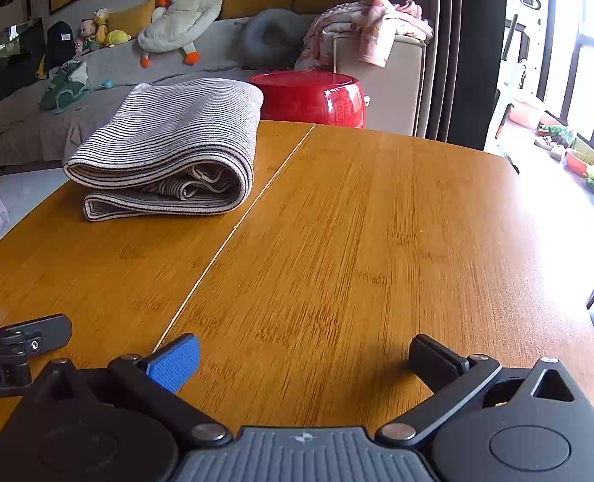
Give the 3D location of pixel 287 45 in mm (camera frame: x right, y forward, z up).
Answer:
(-42, 1215, 848)

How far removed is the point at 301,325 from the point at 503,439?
12.7 cm

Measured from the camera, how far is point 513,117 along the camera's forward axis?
2.582 m

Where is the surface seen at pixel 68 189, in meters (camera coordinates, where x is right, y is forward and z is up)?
(-0.272, 0.311, 0.067)

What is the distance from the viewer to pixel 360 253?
0.211 meters

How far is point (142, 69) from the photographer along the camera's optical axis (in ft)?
4.809

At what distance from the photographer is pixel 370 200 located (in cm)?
26.4

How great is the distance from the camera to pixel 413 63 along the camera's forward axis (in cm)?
70.3

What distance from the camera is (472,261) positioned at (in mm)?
202

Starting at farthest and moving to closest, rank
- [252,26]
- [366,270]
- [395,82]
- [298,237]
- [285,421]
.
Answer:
[252,26] → [395,82] → [298,237] → [366,270] → [285,421]

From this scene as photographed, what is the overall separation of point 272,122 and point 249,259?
28.7cm

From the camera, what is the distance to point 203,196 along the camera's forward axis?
249 millimetres

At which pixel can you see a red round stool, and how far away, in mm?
[313, 99], 541 mm

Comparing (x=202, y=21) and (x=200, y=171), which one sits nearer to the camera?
(x=200, y=171)

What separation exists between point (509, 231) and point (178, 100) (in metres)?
0.329

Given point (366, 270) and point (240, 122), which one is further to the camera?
point (240, 122)

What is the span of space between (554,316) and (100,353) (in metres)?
0.281

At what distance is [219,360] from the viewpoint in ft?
0.488
